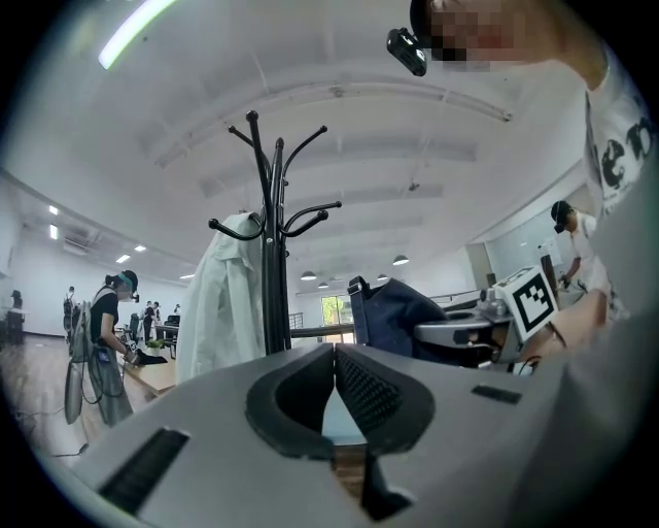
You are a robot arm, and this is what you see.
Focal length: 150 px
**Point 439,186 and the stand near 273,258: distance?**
4.09 m

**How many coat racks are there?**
One

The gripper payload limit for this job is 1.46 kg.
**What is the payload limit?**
The payload limit is 1.46 kg.

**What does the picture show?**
A wide-angle view past a gripper shows a black coat rack holding a pale garment, a dark blue bag, and people working in a large white room.

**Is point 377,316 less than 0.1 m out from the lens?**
no

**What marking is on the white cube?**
A black and white square code

